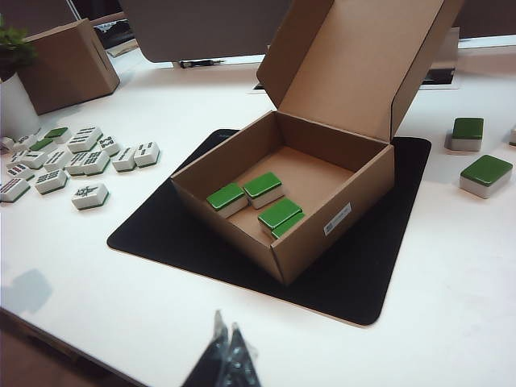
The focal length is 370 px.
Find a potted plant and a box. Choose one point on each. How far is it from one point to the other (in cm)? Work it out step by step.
Potted plant: at (20, 121), depth ~ 85.1 cm
Box: at (343, 70), depth ~ 48.8 cm
Gap across the image ~ 66.6 cm
Depth gap = 85.1 - 48.8 = 36.3 cm
Straight-line distance = sqrt(gap across the image**2 + depth gap**2) = sqrt(66.6**2 + 36.3**2) = 75.9 cm
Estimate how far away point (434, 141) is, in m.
0.488
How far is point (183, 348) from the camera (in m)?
0.349
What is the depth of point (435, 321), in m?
0.308
